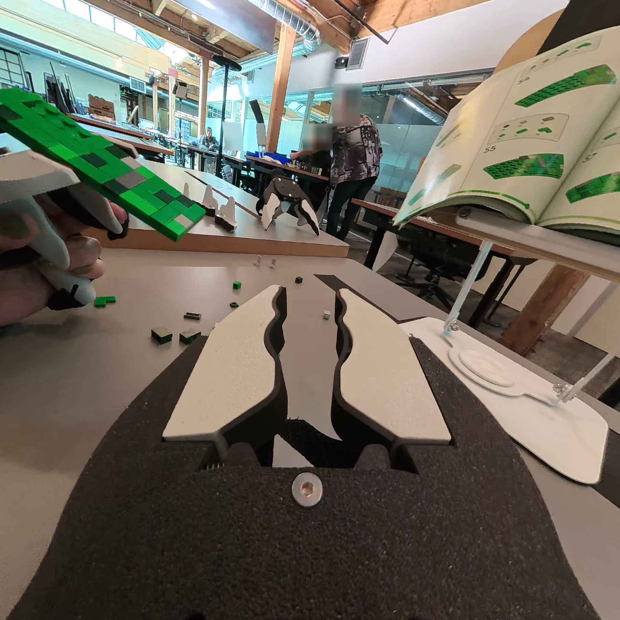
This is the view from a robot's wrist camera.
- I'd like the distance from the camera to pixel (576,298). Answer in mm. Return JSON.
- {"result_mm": 2674}
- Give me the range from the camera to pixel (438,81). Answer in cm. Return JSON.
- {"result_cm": 365.2}
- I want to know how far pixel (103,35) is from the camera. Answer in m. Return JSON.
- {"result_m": 4.795}
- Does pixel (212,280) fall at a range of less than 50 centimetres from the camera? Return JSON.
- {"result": true}
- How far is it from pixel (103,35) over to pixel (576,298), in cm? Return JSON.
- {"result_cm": 847.5}
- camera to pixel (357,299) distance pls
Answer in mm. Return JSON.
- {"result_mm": 115}
